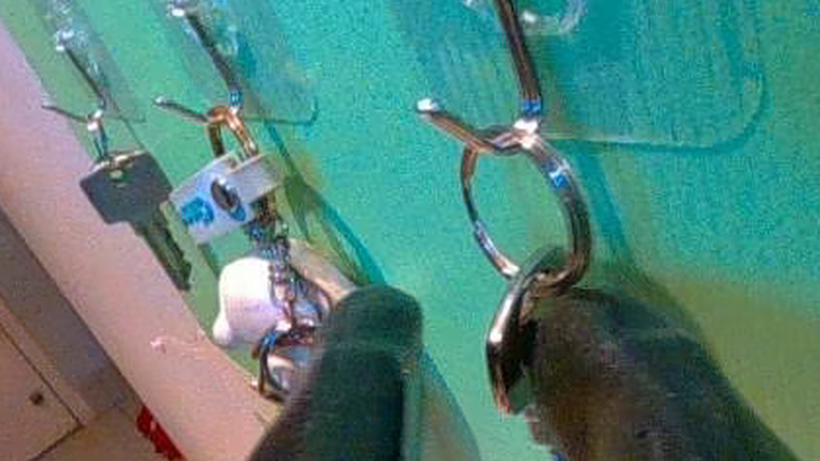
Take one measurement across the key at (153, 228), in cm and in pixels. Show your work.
Physical size ≈ 5.4 cm
Edge pixels: (108, 157), (188, 284)
Apparent size = √((188 - 108)² + (284 - 157)²) = 150 px
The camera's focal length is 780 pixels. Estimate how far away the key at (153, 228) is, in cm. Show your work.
Distance = focal length · physical size / apparent size = 780 · 5.4 / 150 = 28.1 cm
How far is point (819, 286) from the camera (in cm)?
8.8
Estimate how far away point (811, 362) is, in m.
0.097
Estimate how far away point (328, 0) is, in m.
0.127
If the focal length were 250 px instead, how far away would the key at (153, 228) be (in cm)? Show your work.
Distance = focal length · physical size / apparent size = 250 · 5.4 / 150 = 9.0 cm
